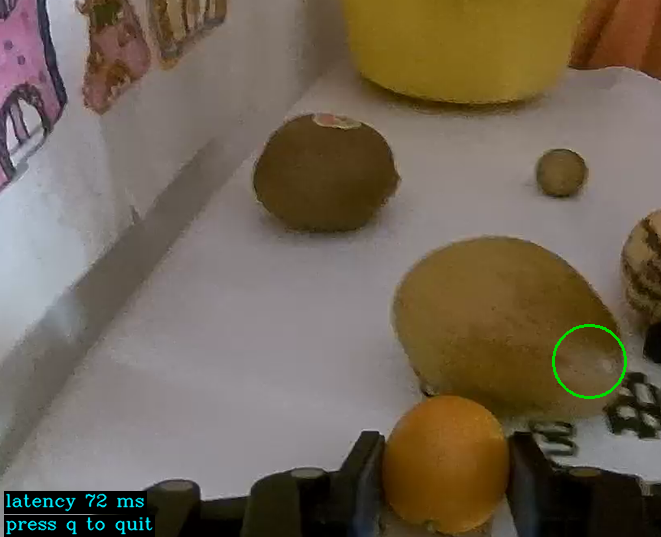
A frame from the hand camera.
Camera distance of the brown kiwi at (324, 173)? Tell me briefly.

Its depth is about 25.9 cm.

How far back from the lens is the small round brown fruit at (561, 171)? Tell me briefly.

Somewhere near 29.6 cm.

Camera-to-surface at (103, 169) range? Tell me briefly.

Roughly 20.6 cm from the viewpoint.

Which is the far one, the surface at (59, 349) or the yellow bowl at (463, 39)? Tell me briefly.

the yellow bowl at (463, 39)

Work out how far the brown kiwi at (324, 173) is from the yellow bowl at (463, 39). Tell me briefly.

Best guess: 16.7 cm.

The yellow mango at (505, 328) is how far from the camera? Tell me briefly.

Around 15.6 cm.

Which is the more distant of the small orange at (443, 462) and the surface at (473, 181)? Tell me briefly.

Farther: the surface at (473, 181)

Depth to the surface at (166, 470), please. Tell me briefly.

17.0 cm or so.

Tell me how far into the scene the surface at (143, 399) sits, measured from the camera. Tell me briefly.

19.5 cm or so.

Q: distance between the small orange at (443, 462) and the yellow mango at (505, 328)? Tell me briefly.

Around 4.3 cm.

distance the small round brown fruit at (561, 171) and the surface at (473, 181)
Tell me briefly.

Approximately 4.9 cm.

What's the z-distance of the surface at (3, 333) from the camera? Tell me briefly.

About 15.8 cm.

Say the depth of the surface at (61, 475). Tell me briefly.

About 16.7 cm from the camera.

